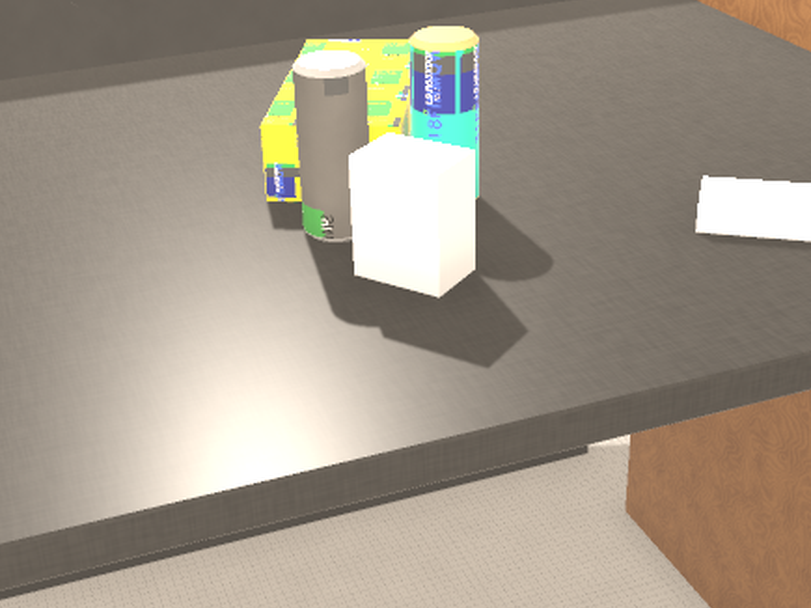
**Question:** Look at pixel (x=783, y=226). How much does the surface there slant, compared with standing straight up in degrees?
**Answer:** 0 deg.

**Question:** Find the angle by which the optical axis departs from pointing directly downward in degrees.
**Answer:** 62 deg.

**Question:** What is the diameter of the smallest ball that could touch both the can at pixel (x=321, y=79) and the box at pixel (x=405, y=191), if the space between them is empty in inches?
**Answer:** 1 inch.

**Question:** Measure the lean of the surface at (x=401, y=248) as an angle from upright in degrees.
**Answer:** 0 deg.

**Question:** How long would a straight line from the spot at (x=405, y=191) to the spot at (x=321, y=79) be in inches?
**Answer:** 4 inches.

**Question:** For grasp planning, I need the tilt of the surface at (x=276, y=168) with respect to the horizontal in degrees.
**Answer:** 90 deg.

